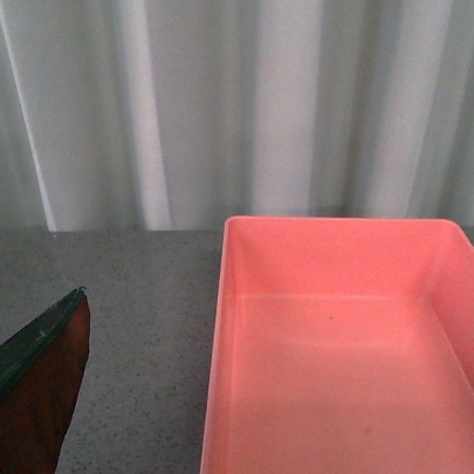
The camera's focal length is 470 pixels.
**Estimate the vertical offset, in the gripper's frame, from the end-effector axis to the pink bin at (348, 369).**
300 mm down.

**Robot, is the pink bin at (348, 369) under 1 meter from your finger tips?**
Yes.

